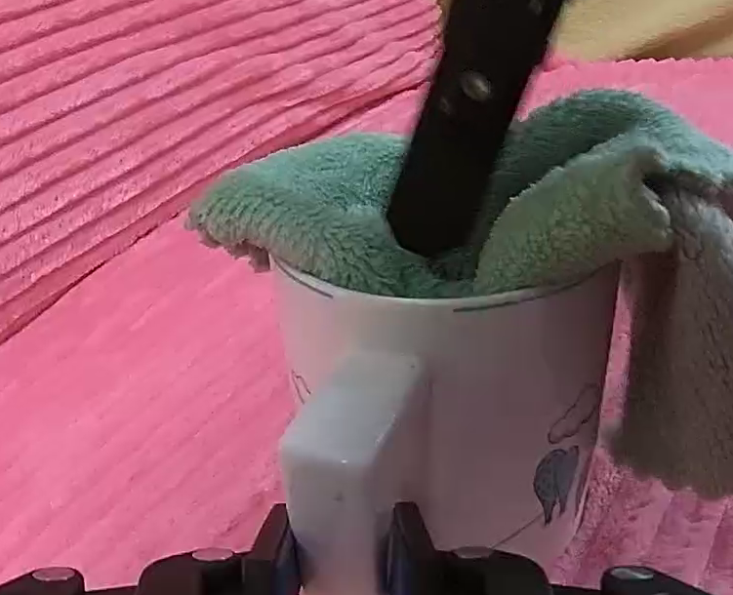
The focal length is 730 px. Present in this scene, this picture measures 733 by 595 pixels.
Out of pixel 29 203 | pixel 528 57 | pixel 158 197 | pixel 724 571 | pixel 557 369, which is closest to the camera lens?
pixel 528 57

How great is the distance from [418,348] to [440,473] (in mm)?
27

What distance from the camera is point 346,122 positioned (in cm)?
62.9

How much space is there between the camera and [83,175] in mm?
431

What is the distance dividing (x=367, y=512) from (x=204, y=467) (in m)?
0.149

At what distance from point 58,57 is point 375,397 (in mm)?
386

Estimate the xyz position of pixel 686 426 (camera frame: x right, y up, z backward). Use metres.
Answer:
(0.065, -0.025, -0.137)

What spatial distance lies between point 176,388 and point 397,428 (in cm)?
20.2

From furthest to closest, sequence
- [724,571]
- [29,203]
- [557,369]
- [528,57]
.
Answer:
[29,203]
[724,571]
[557,369]
[528,57]

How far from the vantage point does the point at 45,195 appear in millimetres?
411

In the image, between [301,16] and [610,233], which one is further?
[301,16]

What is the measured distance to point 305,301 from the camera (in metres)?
0.146

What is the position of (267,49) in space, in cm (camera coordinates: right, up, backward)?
(-7.7, 19.9, -56.0)

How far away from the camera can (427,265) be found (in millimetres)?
151

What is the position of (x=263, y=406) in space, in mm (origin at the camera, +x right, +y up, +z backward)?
(-40, -42, -283)

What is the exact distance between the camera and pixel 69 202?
0.424 meters

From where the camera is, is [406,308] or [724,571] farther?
[724,571]

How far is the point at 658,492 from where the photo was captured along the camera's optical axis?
0.656 feet

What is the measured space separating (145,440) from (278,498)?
0.074 meters

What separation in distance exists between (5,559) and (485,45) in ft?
0.759

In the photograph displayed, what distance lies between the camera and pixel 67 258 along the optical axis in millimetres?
427

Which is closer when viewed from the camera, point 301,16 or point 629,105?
point 629,105

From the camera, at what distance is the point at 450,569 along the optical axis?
0.342 feet
